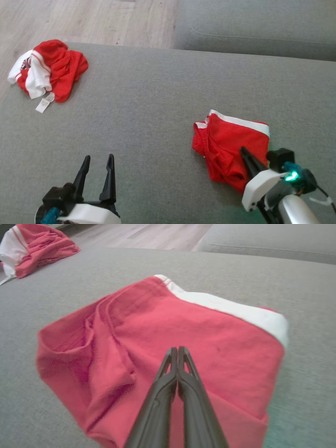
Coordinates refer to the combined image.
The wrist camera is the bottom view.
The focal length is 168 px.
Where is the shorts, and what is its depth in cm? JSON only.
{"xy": [134, 335], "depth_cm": 14.1}
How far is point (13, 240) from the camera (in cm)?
37.5
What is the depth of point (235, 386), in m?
0.118
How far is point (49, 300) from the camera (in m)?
0.273
